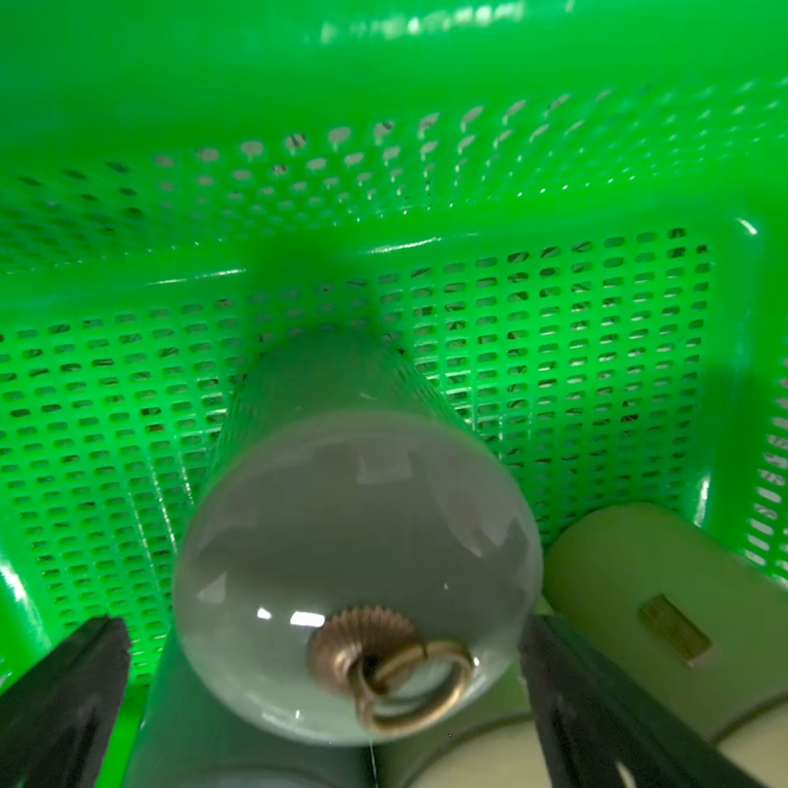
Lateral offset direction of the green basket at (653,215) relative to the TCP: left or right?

right

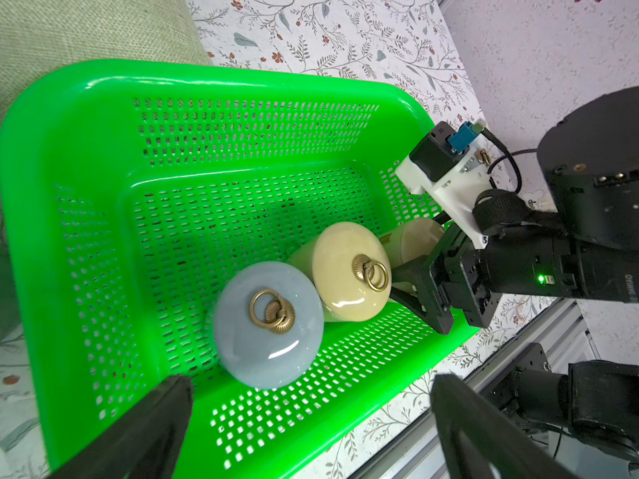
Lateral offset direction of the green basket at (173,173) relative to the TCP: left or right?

left

